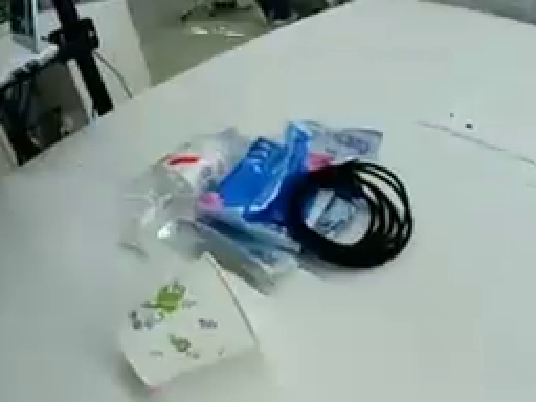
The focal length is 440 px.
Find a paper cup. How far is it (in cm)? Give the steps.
Location: (189, 325)
Endpoints: (125, 357), (235, 299)
Apparent size = √((235 − 125)² + (357 − 299)²) = 124 px
Physical size ≈ 7.9 cm
Depth = focal length × physical size ÷ apparent size = 440 × 7.9 ÷ 124 = 28.0 cm
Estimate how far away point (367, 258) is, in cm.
33.7
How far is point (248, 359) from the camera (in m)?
0.307
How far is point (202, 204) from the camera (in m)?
0.394
